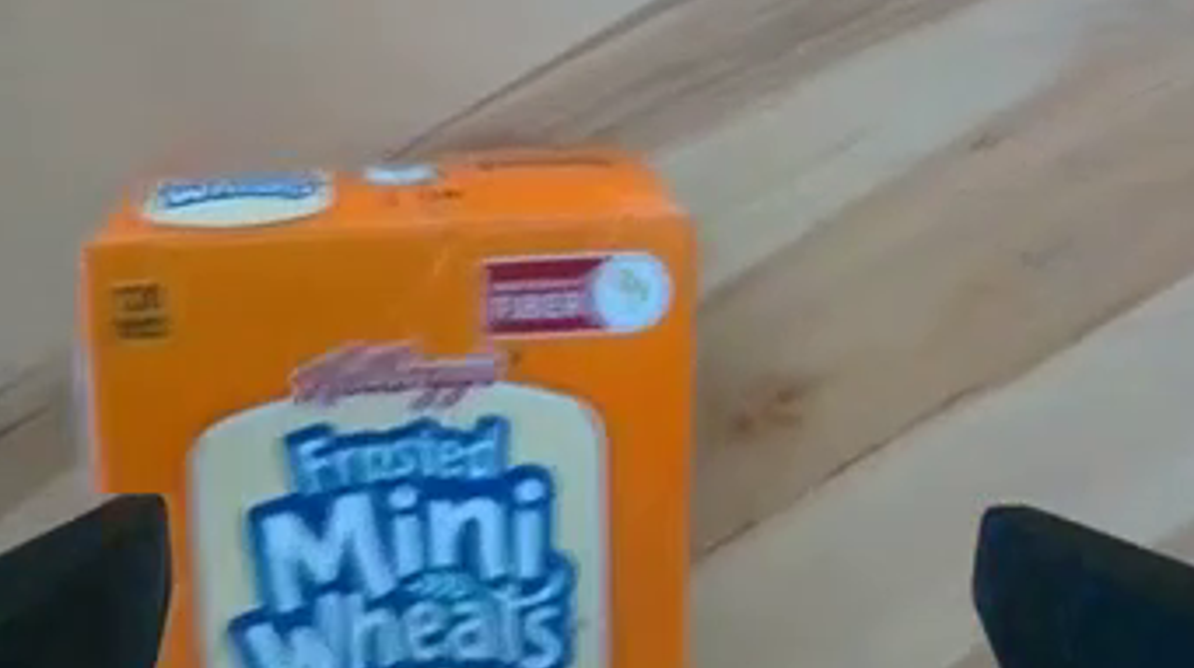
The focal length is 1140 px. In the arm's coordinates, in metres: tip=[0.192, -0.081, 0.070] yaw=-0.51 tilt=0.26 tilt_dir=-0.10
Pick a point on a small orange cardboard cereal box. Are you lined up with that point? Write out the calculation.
Small orange cardboard cereal box: at (390, 337)
Going straight down, the gripper lands at: (506, 456)
Error right in the picture ≈ -0.014 m
Error up in the picture ≈ 0.014 m
Picture right, in the arm's axes = (cos(yaw), sin(yaw)) = (cos(-0.51), sin(-0.51)) = (0.873, -0.488)
Picture up, in the arm's axes = (-sin(yaw), cos(yaw)) = (0.488, 0.873)
Move = error right · picture right + error up · picture up = -0.014 · (0.873, -0.488) + 0.014 · (0.488, 0.873) = (-0.005, 0.019) m
Target = tip + move = (0.192, -0.081) + (-0.005, 0.019) = (0.187, -0.062) m
Length of the move = √((-0.005)² + 0.019²) = 0.01965 m
Lined up (within 0.02 m)? 0.01965 < 0.02, so yes
